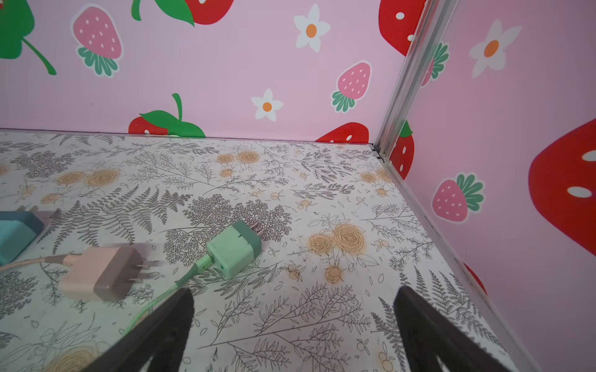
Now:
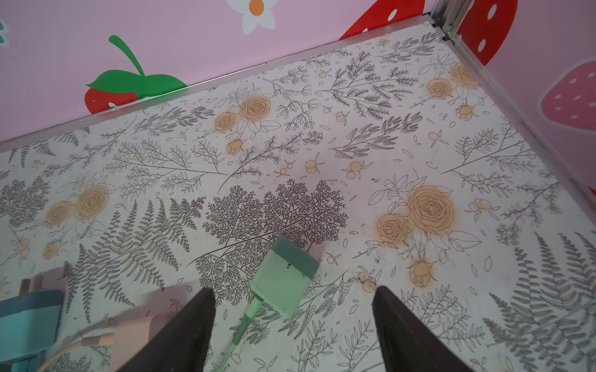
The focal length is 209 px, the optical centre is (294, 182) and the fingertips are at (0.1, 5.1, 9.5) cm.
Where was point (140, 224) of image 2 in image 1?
[134, 199]
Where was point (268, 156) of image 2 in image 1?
[247, 183]
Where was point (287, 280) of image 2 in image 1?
[235, 244]
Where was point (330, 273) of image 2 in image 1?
[268, 260]
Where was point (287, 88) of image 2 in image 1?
[273, 153]
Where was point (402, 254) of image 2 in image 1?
[323, 260]
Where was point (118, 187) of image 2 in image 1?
[129, 174]
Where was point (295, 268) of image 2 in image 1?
[245, 239]
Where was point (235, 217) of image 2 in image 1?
[209, 211]
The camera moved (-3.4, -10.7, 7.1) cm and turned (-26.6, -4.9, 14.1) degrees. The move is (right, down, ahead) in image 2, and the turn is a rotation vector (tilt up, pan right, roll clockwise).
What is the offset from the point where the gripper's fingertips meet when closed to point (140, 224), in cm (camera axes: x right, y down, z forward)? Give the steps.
Same point in image 1: (134, 199)
Lens distortion: small
Corrected for the turn = (134, 199) rotated by (26.6, 4.9, -14.1) degrees = (153, 138)
Disparity in y = 138 − 224 = -86 px
Pixels from centre = 138 − 182 = -44 px
Depth = (focal length × move down − pixels from centre × move ahead) / disparity = (209 × (-10.7) − (-44) × 7.1) / (-86) = (-2236.3 − (-312.4)) / (-86) = -1923.9 / (-86) = 22.4 cm
Right of the camera ≈ -16.6 cm
Down from the camera ≈ 4.2 cm
From the fingertips = (right, down, depth) − fingertips = (-16.6, 4.2, 22.4) − (0.1, 5.1, 9.5) = (-16.7, -0.9, 12.9) cm
If I closed now, would that point be between the fingertips? no
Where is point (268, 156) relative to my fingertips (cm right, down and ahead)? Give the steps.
Same point in image 1: (247, 183)
Lens distortion: small
Corrected for the turn = (247, 183) rotated by (26.6, 4.9, -14.1) degrees = (251, 91)
Disparity in y = 91 − 156 = -65 px
Pixels from centre = 91 − 182 = -91 px
Depth = (focal length × move down − pixels from centre × move ahead) / disparity = (209 × (-10.7) − (-91) × 7.1) / (-65) = (-2236.3 − (-646.1)) / (-65) = -1590.2 / (-65) = 24.5 cm
Right of the camera ≈ -3.1 cm
Down from the camera ≈ -2.9 cm
From the fingertips = (right, down, depth) − fingertips = (-3.1, -2.9, 24.5) − (0.1, 5.1, 9.5) = (-3.2, -8.0, 15.0) cm
If I closed now, would that point be between the fingertips? no
